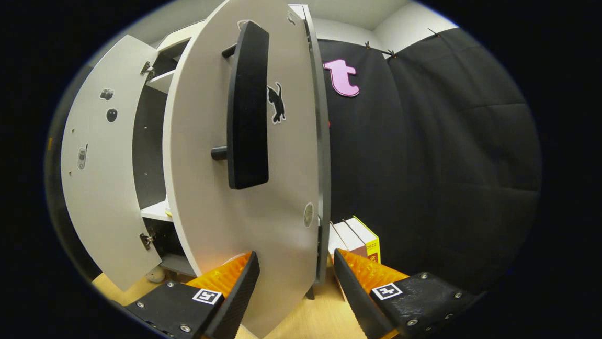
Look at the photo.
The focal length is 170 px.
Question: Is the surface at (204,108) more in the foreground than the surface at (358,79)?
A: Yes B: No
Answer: A

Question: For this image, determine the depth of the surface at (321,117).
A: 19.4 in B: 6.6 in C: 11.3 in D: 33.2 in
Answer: C

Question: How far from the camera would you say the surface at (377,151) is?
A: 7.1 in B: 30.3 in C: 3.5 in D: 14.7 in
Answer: B

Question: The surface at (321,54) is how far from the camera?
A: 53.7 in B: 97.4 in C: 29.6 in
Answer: C

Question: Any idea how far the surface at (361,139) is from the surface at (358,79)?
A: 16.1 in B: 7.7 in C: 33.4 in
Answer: A

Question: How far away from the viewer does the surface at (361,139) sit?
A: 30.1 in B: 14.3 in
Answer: A

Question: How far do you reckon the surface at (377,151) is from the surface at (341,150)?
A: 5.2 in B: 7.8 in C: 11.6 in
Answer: B

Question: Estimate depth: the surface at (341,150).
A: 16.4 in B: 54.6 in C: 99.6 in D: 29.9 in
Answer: D

